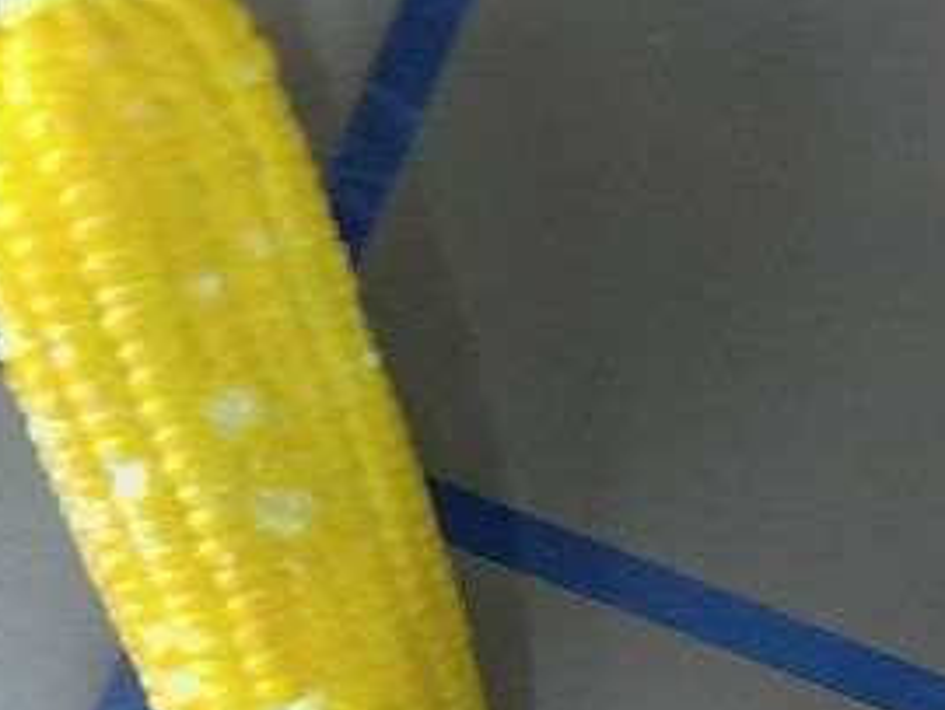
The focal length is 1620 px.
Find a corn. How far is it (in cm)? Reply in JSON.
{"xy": [120, 173], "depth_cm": 19.9}
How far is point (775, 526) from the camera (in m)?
0.276
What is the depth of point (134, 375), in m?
0.206
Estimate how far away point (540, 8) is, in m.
0.250
